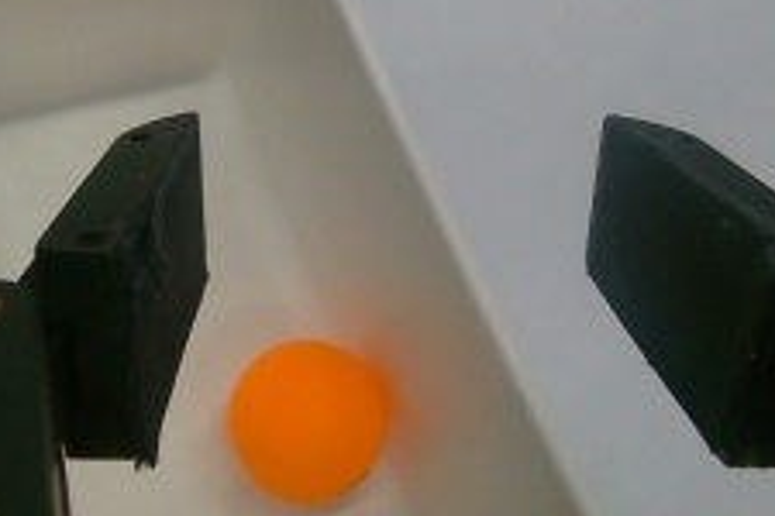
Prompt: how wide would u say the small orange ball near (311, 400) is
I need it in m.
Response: I'd say 0.043m.

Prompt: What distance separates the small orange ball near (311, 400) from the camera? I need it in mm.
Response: It's roughly 205mm from the lens.

